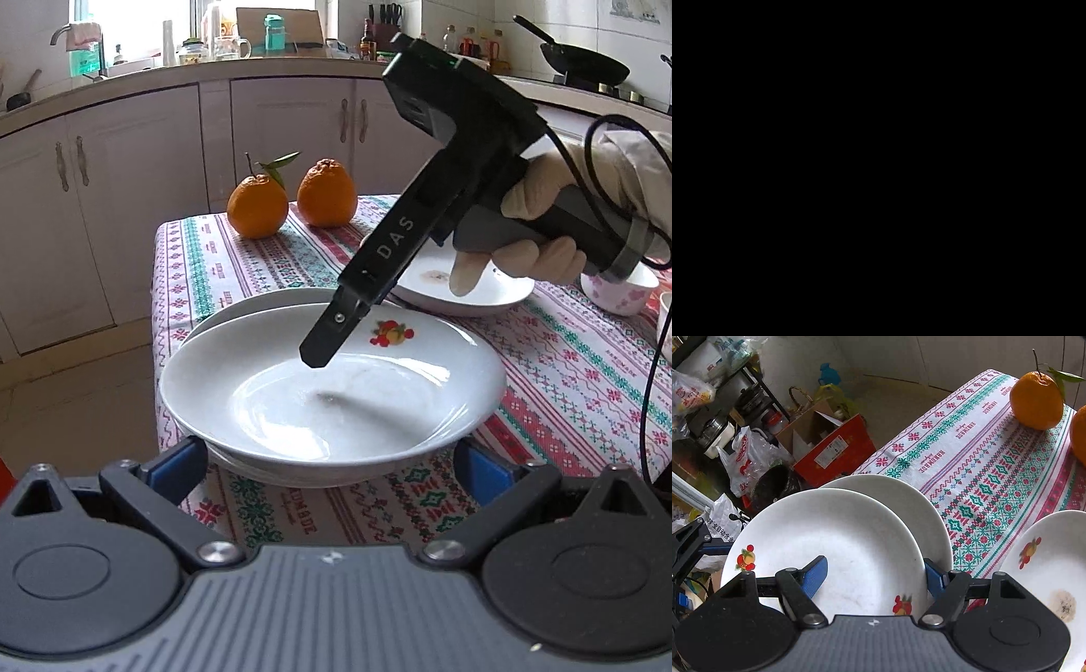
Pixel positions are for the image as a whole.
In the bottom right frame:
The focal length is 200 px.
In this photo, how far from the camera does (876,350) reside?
1070 mm

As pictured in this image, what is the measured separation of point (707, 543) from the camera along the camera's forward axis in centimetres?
14.8

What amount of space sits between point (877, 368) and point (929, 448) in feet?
4.484

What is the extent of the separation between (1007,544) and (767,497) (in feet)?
3.143

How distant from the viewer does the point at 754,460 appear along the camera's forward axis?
0.903 metres

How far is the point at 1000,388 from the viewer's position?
25.3 centimetres

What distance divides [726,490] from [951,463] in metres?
1.312

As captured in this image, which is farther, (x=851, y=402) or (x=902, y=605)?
(x=851, y=402)

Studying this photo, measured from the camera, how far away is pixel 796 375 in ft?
4.017

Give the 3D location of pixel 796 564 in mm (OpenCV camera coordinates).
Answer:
(-72, 52, 159)

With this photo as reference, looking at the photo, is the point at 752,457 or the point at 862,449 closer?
the point at 862,449

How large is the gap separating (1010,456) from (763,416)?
148.0 centimetres

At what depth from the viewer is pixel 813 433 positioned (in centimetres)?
91.2

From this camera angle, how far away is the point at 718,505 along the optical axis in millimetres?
559

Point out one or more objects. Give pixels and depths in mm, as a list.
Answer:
- red box (831, 442): 682 mm
- patterned cloth (988, 458): 204 mm
- top plate (831, 544): 166 mm

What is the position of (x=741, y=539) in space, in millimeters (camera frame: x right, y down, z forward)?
(-121, 30, 147)

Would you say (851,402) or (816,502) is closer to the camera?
(816,502)

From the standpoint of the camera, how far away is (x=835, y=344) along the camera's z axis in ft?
4.035
